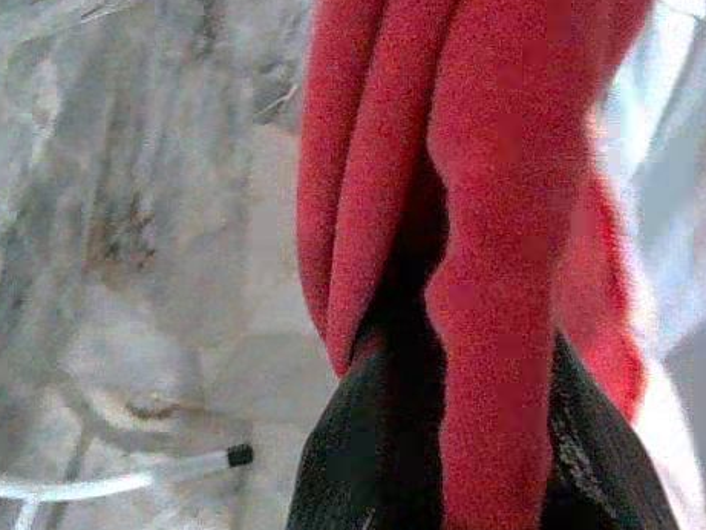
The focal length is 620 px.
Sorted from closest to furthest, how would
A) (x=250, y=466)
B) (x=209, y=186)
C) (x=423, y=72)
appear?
(x=423, y=72) < (x=250, y=466) < (x=209, y=186)

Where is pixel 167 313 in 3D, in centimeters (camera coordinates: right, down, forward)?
(-27.1, 7.0, 92.9)

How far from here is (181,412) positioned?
86.0cm

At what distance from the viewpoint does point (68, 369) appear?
37.11 inches

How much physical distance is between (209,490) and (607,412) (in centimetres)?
81.8

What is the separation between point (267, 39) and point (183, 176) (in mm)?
292

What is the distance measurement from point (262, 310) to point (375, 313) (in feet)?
2.682

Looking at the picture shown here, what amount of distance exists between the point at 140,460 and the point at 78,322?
25.0cm

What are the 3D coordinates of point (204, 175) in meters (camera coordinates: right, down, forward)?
(-0.238, -0.145, 1.011)

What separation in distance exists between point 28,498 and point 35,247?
1.361ft

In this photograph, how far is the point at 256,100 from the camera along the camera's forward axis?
1.040m

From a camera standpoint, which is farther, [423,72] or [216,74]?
[216,74]

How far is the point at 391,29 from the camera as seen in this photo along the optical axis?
0.200 ft

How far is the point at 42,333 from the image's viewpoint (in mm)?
985

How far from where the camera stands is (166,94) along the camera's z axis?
111.7 cm

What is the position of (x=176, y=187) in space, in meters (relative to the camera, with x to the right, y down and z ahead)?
(-0.283, -0.126, 1.018)

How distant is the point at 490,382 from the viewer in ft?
0.185

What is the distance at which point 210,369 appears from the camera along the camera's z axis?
87.2cm

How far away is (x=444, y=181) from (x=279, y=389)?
0.796 m

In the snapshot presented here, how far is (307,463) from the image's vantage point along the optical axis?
0.064m

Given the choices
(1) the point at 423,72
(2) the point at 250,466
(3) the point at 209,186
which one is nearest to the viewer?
(1) the point at 423,72

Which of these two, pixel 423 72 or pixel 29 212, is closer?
pixel 423 72

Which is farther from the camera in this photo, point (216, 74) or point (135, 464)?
point (216, 74)
